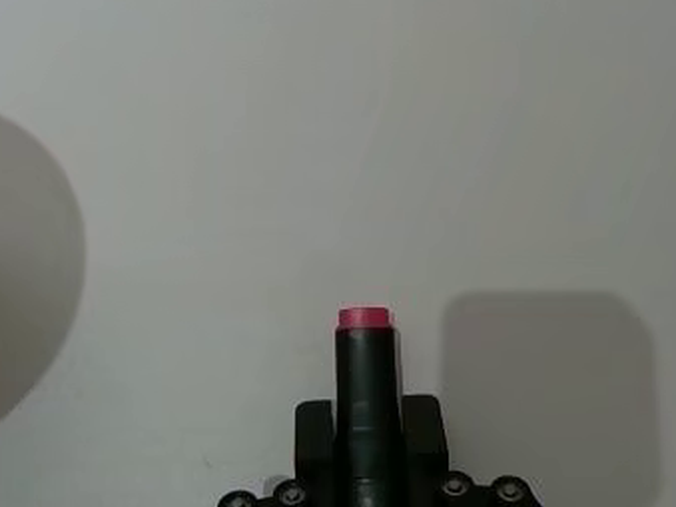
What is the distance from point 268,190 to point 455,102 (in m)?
0.059

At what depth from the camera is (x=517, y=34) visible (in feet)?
0.751

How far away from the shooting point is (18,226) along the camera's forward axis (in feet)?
0.697

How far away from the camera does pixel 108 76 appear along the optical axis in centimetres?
22.4

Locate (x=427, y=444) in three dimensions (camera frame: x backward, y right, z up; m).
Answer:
(-0.153, 0.017, -0.036)

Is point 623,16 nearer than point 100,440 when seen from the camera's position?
No

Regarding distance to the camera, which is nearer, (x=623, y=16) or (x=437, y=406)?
(x=437, y=406)

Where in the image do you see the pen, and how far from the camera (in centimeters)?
(363, 390), 15.9 centimeters

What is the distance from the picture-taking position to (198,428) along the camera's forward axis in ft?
0.656

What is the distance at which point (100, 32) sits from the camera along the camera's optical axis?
0.227m

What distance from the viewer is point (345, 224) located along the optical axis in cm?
21.4

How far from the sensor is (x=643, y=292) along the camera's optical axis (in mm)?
209

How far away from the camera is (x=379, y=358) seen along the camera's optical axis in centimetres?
16.2

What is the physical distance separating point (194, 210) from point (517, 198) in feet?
0.291

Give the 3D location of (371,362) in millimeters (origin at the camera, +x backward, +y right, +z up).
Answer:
(-161, 7, -22)

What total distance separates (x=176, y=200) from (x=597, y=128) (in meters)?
0.120

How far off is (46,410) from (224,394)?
4.4cm
